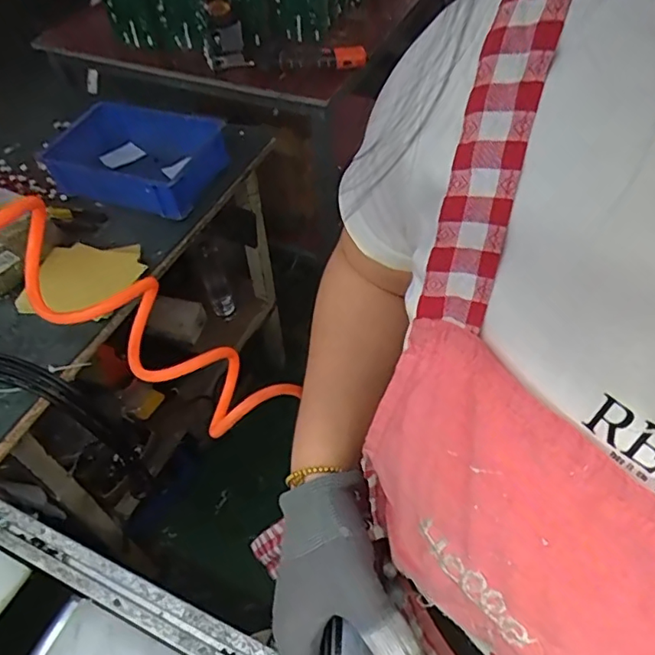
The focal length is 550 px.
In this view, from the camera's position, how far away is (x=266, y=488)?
1.461m

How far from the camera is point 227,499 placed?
1.423 meters

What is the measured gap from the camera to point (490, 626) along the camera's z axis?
0.240 m

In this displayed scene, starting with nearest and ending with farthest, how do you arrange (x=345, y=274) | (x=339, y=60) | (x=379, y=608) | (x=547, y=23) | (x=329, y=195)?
(x=547, y=23), (x=379, y=608), (x=345, y=274), (x=339, y=60), (x=329, y=195)

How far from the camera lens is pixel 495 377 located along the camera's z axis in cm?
22.8

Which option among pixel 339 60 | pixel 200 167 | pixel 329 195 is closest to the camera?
pixel 200 167

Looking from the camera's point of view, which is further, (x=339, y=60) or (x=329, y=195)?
(x=329, y=195)

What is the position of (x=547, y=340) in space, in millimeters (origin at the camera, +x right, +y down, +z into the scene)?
(85, 5, 213)

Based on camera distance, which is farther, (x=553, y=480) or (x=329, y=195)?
(x=329, y=195)

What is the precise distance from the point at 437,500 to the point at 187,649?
441 mm

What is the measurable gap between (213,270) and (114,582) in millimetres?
809

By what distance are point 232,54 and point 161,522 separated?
3.599 feet

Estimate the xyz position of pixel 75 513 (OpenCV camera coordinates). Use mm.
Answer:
(-436, 321, 956)

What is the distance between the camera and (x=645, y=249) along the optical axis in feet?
0.600

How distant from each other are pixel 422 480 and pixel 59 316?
0.252 meters

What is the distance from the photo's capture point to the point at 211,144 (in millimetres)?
1010

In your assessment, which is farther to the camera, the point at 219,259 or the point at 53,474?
the point at 219,259

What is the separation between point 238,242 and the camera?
130.5 cm

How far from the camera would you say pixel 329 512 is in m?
0.324

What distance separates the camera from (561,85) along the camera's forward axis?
7.80 inches

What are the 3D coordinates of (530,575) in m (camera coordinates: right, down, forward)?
(0.081, 0.099, 0.220)

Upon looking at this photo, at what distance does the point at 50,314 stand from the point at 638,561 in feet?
1.122

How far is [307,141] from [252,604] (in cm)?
114.3
